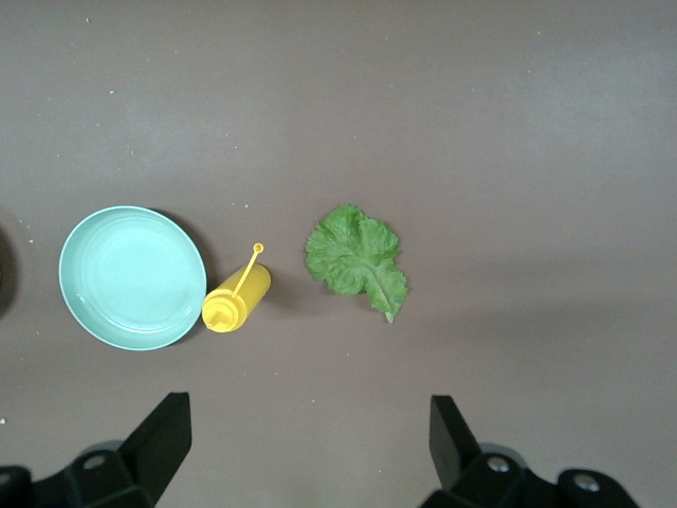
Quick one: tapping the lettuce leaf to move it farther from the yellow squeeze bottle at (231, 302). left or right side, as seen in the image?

left

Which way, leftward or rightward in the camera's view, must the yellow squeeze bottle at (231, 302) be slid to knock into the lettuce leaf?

rightward

